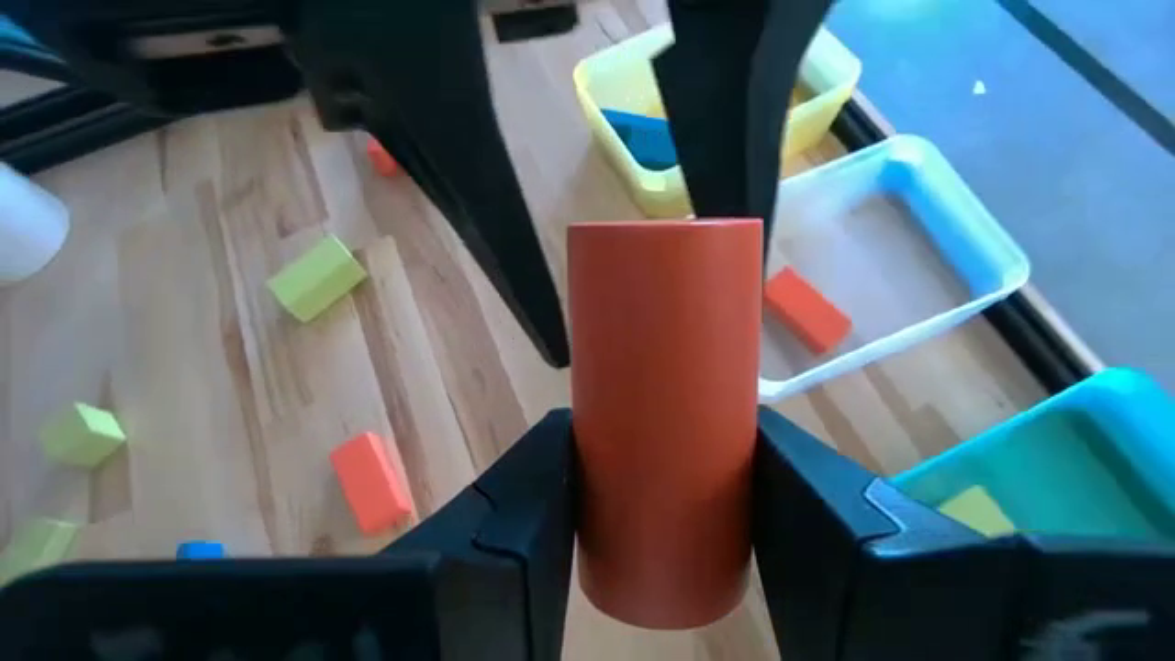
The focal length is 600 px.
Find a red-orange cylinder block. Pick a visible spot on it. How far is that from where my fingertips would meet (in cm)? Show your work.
Where the fingertips would meet: at (656, 433), depth ≈ 10.9 cm
Red-orange cylinder block: at (665, 384), depth ≈ 8.3 cm
Ahead = object depth - fingertip depth = 8.3 - 10.9 = -2.6 cm
Right of the fingertips ≈ -0.1 cm
Down from the fingertips ≈ -1.1 cm
Straight-line distance = √(ahead² + right² + down²) = √((-2.6)² + (-0.1)² + (-1.1)²) = 2.8 cm
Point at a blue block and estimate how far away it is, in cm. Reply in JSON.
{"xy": [639, 134], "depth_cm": 47.8}
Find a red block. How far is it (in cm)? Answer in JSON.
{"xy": [806, 307], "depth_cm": 40.9}
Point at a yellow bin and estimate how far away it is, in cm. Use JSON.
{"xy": [819, 83], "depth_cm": 46.2}
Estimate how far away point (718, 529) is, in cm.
8.9
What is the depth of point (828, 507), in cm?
6.8
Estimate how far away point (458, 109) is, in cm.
9.6
